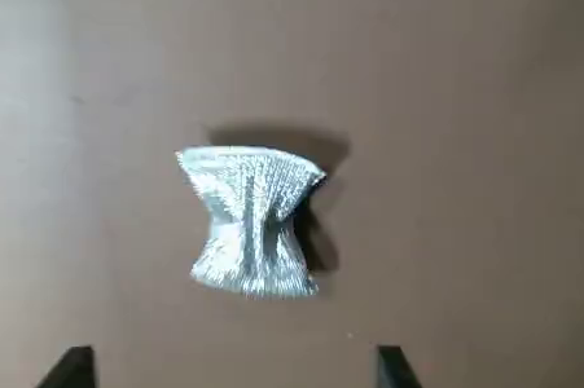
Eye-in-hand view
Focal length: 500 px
- fingertips to the cloth seen at (251,216) (m): 0.146
